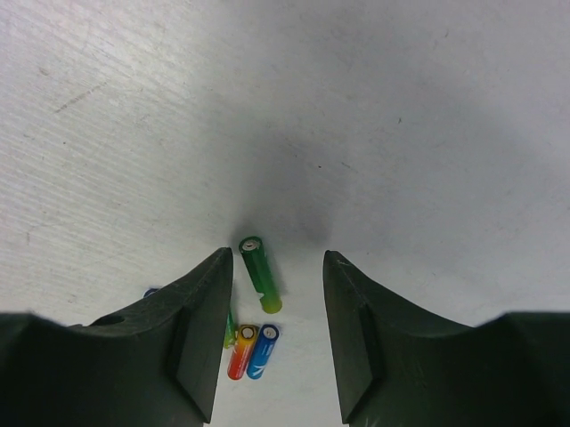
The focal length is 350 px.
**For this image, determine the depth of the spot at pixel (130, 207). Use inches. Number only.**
5.5

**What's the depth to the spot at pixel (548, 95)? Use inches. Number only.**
4.5

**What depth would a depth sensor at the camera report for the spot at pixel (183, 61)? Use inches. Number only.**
4.1

